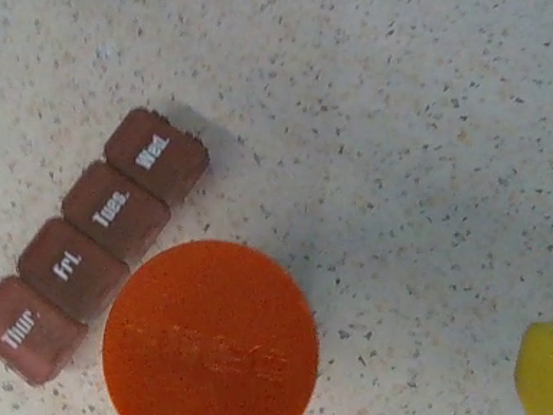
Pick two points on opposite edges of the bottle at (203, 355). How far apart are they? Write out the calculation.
Actual size: about 4.7 cm
Edges: (102, 355), (317, 355)
Size in pixels = 317 - 102 = 215 px
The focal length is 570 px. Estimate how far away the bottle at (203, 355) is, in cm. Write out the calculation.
Distance from the camera = focal length * actual size / size in pixels = 570 * 4.7 / 215 = 12.5 cm
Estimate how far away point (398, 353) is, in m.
0.224
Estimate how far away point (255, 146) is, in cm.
25.6
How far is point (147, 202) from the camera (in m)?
0.228
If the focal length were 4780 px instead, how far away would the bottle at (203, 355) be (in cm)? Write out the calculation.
Distance from the camera = focal length * actual size / size in pixels = 4780 * 4.7 / 215 = 104.5 cm
